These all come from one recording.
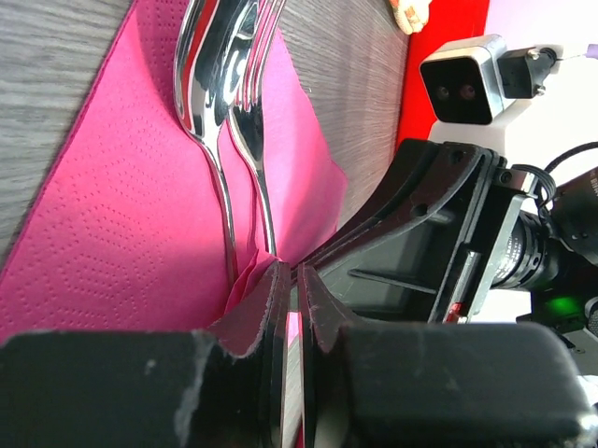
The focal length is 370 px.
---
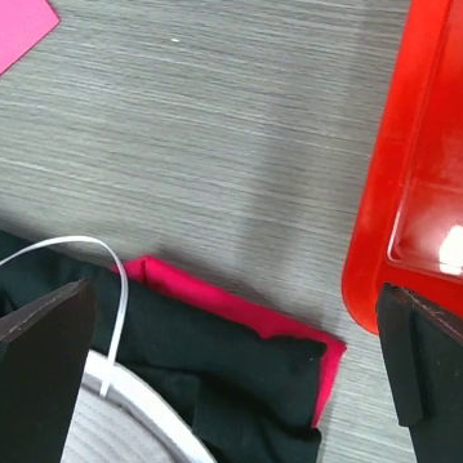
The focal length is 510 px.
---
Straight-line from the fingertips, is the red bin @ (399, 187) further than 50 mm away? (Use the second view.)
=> yes
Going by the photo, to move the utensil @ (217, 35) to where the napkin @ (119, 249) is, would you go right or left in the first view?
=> left
